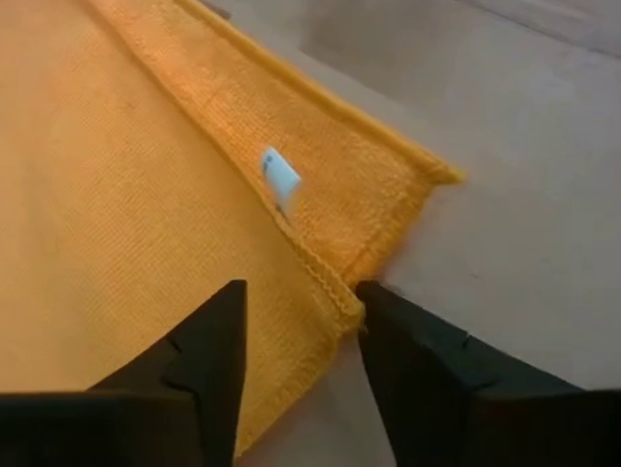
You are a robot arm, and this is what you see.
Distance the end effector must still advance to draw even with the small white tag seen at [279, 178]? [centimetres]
About 2.9 centimetres

